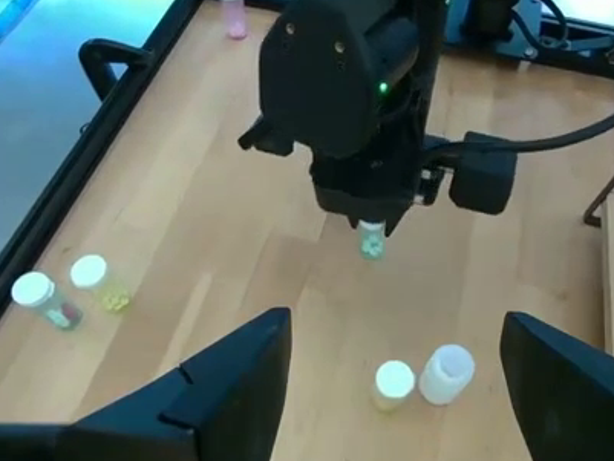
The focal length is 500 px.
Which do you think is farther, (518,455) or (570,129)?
(570,129)

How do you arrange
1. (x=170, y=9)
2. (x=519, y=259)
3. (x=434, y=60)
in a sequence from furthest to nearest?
(x=170, y=9) > (x=519, y=259) > (x=434, y=60)

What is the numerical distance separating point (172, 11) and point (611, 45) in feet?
1.73

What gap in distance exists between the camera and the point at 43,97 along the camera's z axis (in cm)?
183.9

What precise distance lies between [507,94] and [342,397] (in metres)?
0.40

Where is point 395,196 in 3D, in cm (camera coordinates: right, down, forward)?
(5.2, -1.9, 28.5)

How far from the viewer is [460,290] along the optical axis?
44.1 centimetres

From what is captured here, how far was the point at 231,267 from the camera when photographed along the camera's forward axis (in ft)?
1.52

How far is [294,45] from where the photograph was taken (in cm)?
22.3

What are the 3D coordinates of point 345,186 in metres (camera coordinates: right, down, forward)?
(0.023, -0.026, 0.294)

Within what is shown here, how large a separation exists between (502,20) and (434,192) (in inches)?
13.67

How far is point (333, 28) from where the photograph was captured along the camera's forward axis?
210 millimetres

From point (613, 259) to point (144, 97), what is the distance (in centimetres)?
50.9

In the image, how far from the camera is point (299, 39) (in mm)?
221

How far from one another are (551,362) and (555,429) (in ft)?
0.04

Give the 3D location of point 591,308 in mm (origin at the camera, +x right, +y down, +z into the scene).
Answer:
(259, 71, 425)

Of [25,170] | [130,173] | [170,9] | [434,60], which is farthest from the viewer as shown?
[25,170]

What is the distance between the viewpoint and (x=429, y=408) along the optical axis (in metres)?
0.39

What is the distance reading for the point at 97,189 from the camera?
515 mm

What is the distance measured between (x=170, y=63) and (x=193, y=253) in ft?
0.86

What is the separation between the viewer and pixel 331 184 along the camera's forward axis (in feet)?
0.97

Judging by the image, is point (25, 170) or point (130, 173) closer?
point (130, 173)

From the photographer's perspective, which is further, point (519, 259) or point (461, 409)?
point (519, 259)
